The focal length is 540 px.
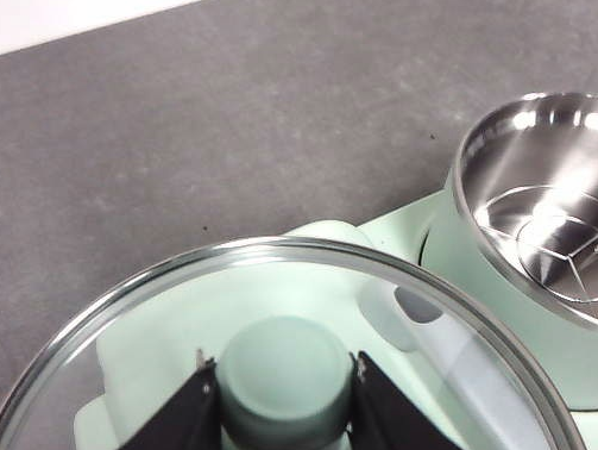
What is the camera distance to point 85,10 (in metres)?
0.549

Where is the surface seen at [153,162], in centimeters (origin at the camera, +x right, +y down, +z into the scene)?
(-12.4, -5.3, 46.2)

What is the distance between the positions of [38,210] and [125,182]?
0.228ft

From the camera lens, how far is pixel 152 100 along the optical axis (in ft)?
1.665

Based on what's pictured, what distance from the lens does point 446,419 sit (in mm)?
247

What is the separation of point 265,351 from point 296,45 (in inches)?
19.93

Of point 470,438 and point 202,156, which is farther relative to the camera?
point 202,156

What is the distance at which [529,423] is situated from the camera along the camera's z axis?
0.158 m

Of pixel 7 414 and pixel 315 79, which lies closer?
pixel 7 414

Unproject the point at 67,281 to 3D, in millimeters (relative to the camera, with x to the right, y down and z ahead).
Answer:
(-168, 41, 387)

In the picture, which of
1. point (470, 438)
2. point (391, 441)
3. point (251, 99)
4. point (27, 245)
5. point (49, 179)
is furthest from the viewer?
point (251, 99)

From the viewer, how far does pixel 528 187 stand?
1.074 feet

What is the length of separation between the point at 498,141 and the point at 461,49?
309mm

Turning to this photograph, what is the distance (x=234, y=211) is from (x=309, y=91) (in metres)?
0.162

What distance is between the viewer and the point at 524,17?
0.619 m

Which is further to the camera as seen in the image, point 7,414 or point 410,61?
point 410,61

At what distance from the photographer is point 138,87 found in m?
0.518

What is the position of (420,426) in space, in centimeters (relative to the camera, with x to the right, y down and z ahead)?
(2.0, 3.3, 8.7)

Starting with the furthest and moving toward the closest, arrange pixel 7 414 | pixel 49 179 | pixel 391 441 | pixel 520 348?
pixel 49 179
pixel 520 348
pixel 7 414
pixel 391 441

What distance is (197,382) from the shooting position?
0.104m

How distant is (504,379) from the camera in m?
0.165

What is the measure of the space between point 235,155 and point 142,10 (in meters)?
0.230

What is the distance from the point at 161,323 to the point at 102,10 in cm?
48.8
